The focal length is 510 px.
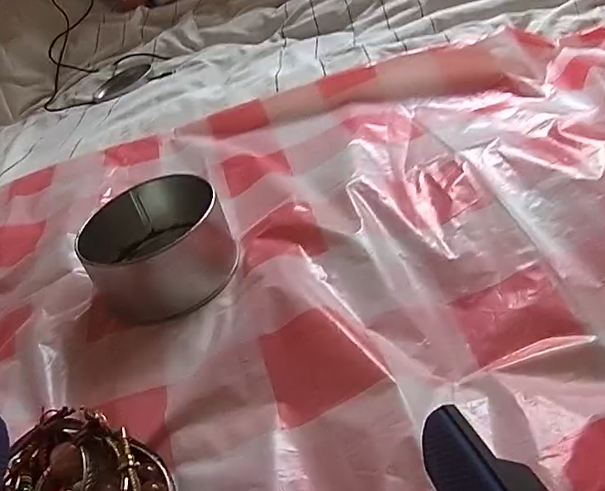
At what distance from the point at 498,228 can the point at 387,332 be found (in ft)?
0.330

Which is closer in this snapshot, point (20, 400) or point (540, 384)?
point (540, 384)

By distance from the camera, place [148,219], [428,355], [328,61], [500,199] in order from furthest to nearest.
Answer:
[328,61] > [148,219] > [500,199] > [428,355]

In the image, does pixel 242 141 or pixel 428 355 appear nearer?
pixel 428 355

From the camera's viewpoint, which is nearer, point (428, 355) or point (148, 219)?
point (428, 355)

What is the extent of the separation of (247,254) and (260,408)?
0.119 meters

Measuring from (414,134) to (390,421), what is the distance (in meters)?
0.264

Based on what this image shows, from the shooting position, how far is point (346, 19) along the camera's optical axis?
72.3cm

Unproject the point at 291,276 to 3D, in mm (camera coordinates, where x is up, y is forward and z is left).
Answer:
(-17, 282, 6)

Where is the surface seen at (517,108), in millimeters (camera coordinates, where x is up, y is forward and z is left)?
(115, 391, -184)

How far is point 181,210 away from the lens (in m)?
0.357

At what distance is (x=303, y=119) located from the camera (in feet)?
1.523

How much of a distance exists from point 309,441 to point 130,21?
880mm

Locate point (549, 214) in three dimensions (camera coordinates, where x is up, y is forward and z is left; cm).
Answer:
(2.0, 28.5, -15.2)

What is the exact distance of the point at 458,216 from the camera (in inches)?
12.13

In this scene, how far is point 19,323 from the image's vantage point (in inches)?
12.80

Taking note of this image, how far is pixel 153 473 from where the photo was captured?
0.641 feet

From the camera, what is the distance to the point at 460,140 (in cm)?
37.1

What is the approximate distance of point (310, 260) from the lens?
0.984ft

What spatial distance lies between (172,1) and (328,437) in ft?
3.099

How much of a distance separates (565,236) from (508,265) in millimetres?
42

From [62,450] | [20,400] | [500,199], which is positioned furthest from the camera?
[500,199]

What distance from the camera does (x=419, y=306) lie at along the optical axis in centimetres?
26.3
